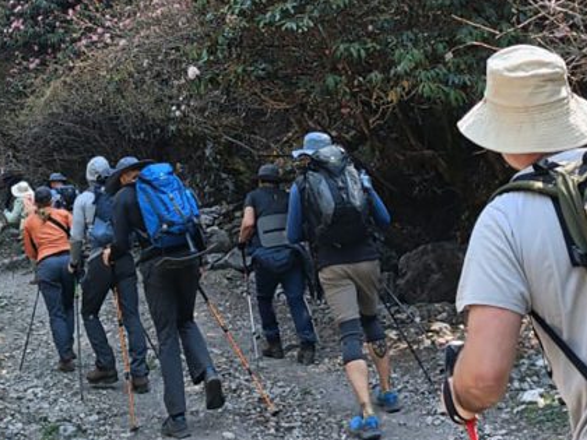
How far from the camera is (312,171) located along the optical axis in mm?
7179

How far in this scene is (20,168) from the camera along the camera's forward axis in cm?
2039

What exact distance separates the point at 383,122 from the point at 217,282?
3.73 metres

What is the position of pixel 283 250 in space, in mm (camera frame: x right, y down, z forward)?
(-101, 280, 8788)

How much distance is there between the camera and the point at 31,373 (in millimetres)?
9549

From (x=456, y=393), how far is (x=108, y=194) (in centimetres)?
558

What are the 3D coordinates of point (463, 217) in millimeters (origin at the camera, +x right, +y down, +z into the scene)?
(2064, -37, 11896)

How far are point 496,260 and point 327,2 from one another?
7.36 metres

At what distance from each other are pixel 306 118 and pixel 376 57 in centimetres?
244

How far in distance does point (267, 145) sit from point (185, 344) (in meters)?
7.59

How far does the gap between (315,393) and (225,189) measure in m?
9.36

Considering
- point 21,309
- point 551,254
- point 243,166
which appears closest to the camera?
point 551,254

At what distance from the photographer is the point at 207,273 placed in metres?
14.1

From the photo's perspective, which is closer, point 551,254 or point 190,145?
point 551,254

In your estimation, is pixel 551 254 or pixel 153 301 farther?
pixel 153 301

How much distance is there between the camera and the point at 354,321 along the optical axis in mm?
6822

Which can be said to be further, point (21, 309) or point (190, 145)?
point (190, 145)

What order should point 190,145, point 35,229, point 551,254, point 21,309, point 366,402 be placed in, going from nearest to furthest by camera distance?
point 551,254, point 366,402, point 35,229, point 21,309, point 190,145

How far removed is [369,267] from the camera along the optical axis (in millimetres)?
7028

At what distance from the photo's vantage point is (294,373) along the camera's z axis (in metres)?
8.77

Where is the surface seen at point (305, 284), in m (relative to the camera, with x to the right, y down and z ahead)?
(0.11, 0.64, 9.59)

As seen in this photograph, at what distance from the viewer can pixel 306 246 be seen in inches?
360

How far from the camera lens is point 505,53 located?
273cm
